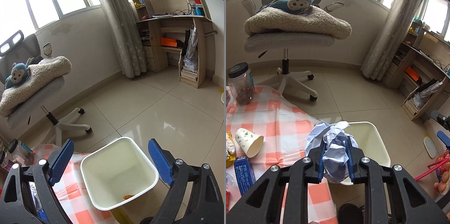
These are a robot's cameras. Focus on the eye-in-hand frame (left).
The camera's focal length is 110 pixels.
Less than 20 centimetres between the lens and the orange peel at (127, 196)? no
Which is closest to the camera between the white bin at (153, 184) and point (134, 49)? the white bin at (153, 184)
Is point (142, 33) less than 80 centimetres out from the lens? no
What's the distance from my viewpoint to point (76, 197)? around 26.2 centimetres
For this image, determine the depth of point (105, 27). around 105.5 centimetres
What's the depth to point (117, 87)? around 128.2 centimetres
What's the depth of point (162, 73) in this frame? around 121.1 centimetres
